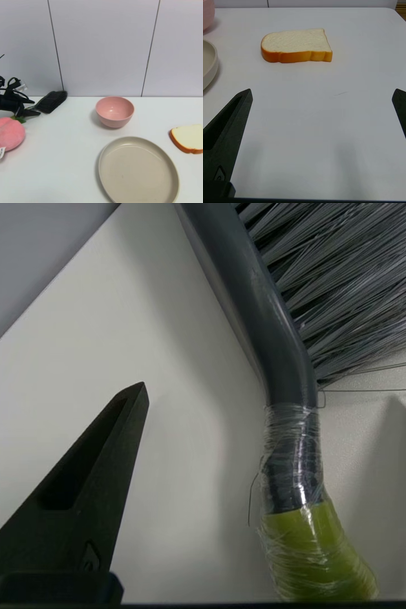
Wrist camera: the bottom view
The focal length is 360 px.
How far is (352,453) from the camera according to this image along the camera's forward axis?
0.12 metres

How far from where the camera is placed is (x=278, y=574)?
3.83 inches

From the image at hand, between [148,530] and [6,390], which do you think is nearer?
[148,530]

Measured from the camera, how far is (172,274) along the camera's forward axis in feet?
0.53

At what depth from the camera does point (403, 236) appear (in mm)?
106

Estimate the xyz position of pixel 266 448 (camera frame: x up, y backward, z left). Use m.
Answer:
(-0.013, -0.106, -0.019)

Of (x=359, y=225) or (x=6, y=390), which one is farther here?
(x=6, y=390)

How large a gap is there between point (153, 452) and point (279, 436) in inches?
2.26

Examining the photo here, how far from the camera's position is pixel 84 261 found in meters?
0.17

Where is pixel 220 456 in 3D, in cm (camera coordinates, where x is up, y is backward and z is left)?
(-1.9, -13.7, -0.7)

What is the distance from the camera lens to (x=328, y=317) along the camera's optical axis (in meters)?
0.11

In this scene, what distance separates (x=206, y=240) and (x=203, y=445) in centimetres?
7.1

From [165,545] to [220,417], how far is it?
0.05m

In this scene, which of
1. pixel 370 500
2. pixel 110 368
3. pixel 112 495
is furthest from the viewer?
pixel 110 368

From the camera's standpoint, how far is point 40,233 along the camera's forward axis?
0.16m

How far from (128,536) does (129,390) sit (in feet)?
0.19

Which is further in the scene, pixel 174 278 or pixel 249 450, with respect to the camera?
pixel 174 278

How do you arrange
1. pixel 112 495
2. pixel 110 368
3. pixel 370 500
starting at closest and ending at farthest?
pixel 112 495 < pixel 370 500 < pixel 110 368

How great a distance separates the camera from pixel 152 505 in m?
0.14

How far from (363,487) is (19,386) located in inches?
5.65

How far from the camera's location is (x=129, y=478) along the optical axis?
10.8 cm

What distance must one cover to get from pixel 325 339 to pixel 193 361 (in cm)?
5.5

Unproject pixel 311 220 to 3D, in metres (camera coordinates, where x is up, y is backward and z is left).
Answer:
(0.059, -0.112, -0.034)
